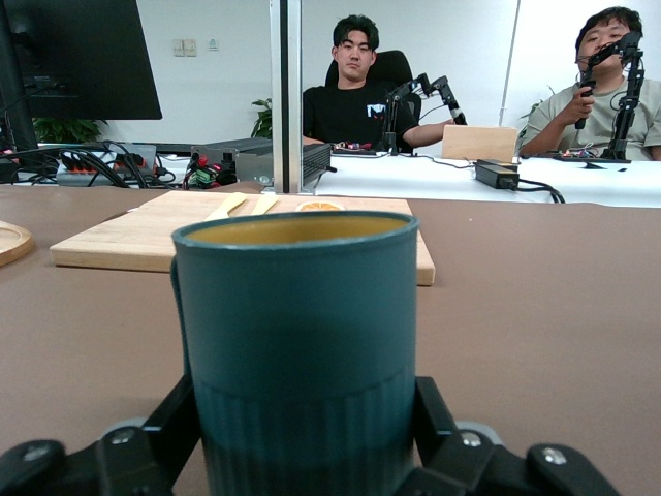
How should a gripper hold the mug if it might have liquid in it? Firmly by the sides, kept upright
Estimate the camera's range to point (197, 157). 29.1 in
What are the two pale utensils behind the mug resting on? A wooden board
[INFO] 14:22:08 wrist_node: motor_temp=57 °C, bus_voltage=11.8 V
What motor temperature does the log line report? The log line reports a motor temperature of 57 °C.
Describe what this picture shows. A black gripper is around a teal mug on a brown-covered table, with a wooden board behind it and two people sitting at a white desk with small robot arms in the background.
